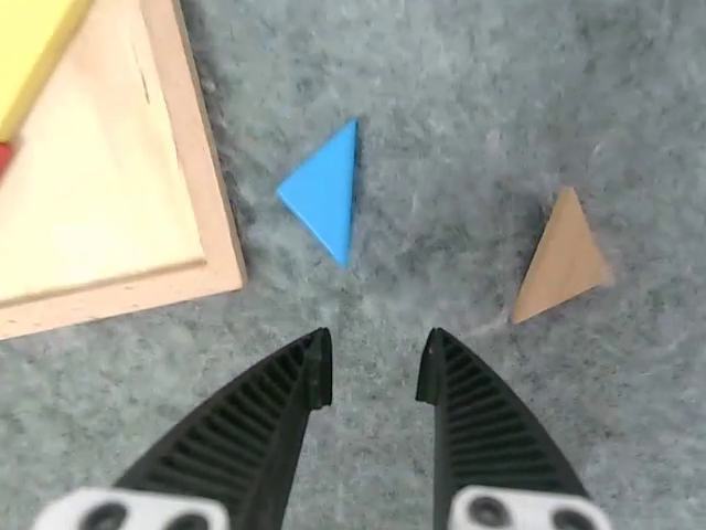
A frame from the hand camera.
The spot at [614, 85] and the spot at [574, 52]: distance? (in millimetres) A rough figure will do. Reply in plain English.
Measured point to point, the spot at [614, 85] and the spot at [574, 52] are 18 mm apart.
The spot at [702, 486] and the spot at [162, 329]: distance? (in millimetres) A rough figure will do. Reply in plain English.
Measured point to point, the spot at [702, 486] and the spot at [162, 329] are 214 mm apart.
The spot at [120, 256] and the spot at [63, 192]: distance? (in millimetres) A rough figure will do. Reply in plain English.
Measured point to point, the spot at [120, 256] and the spot at [63, 192] are 27 mm apart.
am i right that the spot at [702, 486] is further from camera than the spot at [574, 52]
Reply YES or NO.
YES
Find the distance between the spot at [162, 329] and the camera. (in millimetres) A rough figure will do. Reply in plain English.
Along the camera's viewing axis, the spot at [162, 329] is 175 mm out.
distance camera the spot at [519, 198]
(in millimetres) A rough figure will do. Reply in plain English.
The distance between the lens and the spot at [519, 198] is 173 mm.
